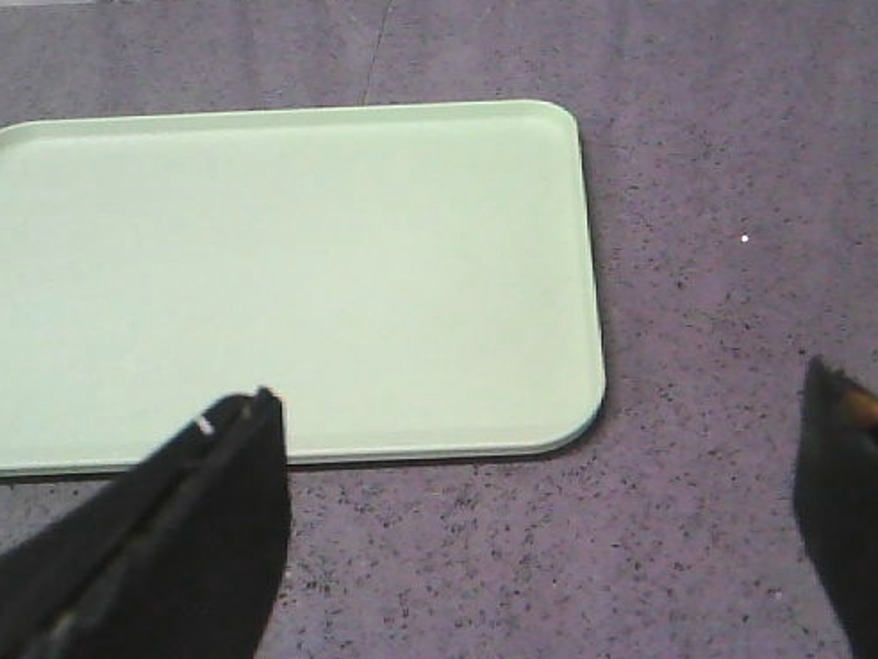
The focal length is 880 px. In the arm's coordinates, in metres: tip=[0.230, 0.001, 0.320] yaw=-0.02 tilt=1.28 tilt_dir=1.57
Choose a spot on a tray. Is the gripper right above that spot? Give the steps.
Tray: pixel (379, 265)
Where the gripper would land: below the image
Gap right in the image ≈ -0.097 m
Gap up in the image ≈ 0.274 m
Image right, in the arm's axes = (cos(yaw), sin(yaw)) = (cos(-0.02), sin(-0.02)) = (1.000, -0.020)
Image up, in the arm's axes = (-sin(yaw), cos(yaw)) = (0.020, 1.000)
Move = gap right * image right + gap up * image up = -0.097 * (1.000, -0.020) + 0.274 * (0.020, 1.000) = (-0.092, 0.276) m
New position = tip + move = (0.230, 0.001) + (-0.092, 0.276) = (0.138, 0.277) m
Length of the move = sqrt((-0.092)^2 + 0.276^2) = 0.291 m
Lined up (within 0.02 m)? 0.291 >= 0.02, so no
